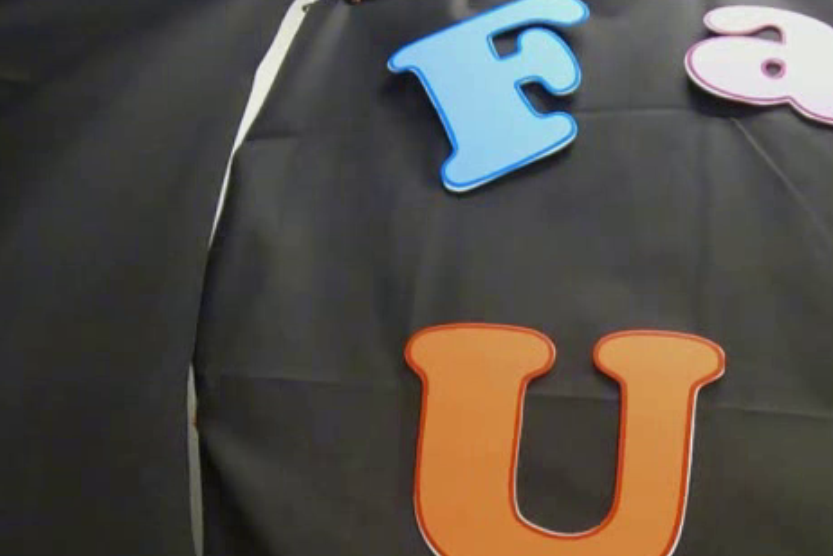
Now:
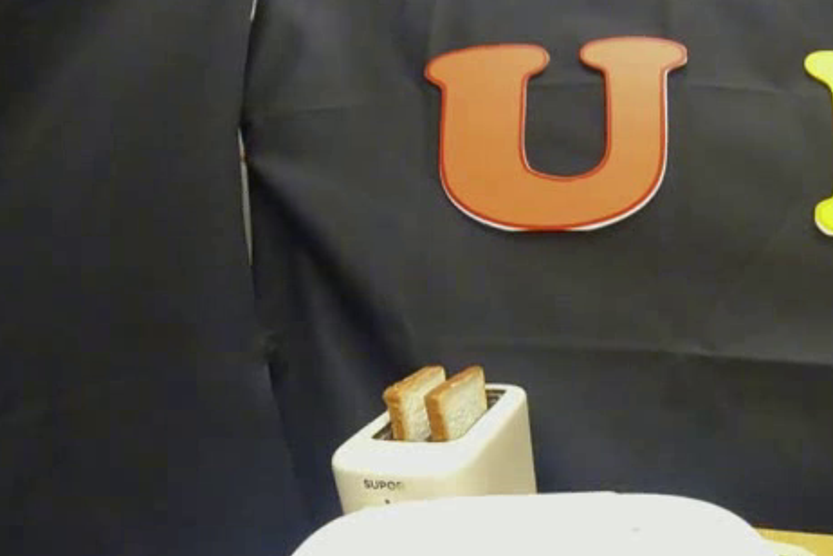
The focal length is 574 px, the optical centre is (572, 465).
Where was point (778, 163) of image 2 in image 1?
[811, 509]
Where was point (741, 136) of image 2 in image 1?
[774, 473]
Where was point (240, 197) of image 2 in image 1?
[189, 475]
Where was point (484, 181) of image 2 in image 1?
[465, 523]
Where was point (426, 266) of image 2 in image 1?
out of view
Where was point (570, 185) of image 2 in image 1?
[567, 544]
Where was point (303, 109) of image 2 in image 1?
[266, 377]
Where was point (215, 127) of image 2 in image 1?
[165, 381]
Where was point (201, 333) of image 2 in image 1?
out of view
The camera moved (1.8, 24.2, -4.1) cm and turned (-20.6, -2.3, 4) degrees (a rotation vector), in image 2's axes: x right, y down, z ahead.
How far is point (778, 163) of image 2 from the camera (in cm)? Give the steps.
Same point in image 1: (811, 509)
Lens distortion: too large to triangulate
Depth by eye ≈ 53.5 cm
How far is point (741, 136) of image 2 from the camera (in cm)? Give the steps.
Same point in image 1: (774, 473)
Lens distortion: too large to triangulate
Depth by eye ≈ 52.8 cm
